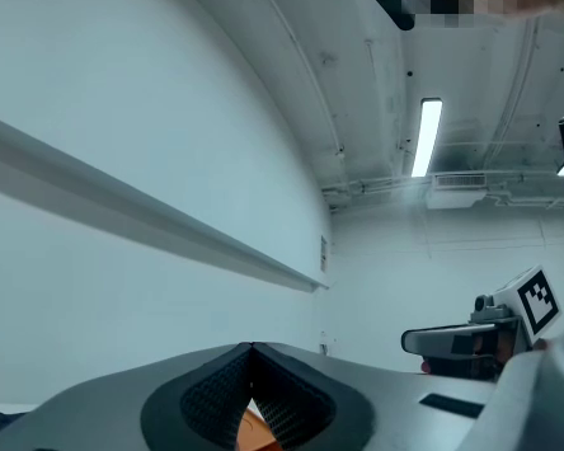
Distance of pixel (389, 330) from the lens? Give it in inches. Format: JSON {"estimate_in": 108.5}
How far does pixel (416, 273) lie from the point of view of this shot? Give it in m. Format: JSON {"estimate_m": 2.987}
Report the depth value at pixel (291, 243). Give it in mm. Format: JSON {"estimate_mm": 1849}
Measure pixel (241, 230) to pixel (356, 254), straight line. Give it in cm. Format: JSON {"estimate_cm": 293.1}
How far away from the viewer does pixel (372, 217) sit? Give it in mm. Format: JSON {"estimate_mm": 3679}
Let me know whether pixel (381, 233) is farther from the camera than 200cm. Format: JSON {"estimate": true}
